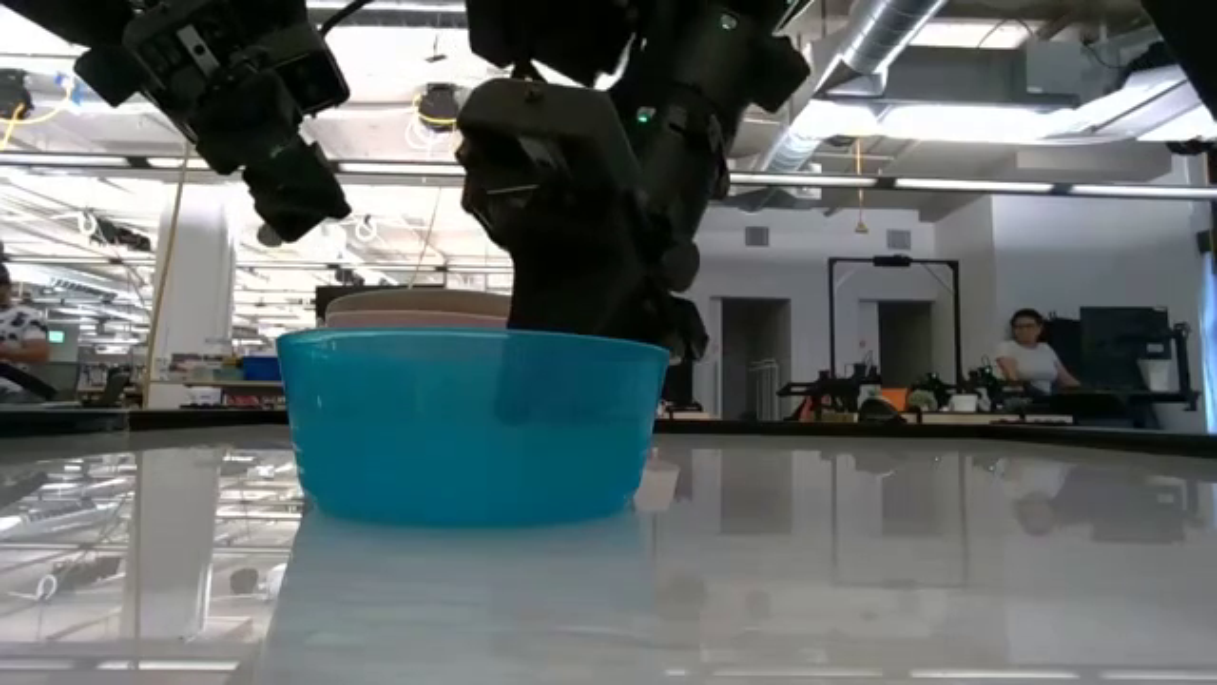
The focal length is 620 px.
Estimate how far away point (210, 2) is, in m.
0.340
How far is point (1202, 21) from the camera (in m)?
0.358
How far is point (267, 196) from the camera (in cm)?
42.4
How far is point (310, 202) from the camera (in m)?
0.412
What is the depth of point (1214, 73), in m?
0.366
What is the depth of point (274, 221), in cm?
46.1
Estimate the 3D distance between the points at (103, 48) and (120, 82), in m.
0.025
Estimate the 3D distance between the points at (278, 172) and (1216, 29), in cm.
58.1
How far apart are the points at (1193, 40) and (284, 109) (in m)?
0.548
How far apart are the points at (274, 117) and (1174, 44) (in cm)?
55.3
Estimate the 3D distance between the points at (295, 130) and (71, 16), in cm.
19.1
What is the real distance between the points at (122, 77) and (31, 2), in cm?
6.9
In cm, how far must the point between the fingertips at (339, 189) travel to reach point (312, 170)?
2.0
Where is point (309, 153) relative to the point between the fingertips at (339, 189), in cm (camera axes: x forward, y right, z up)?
-1.3, -1.3, 1.9
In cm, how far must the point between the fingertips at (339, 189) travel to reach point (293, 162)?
2.9
